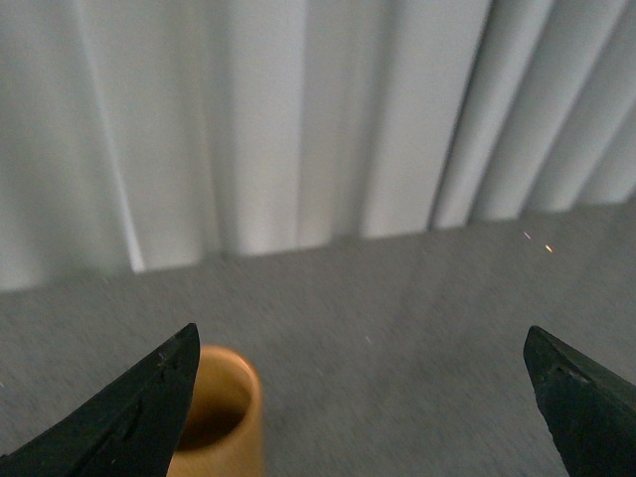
Centering the tool tip on the cup calls for a sideways translation of 7 cm to the left.
Measured in the wrist cam image, the cup's vertical distance from the end effector's aim line is 15 cm down.
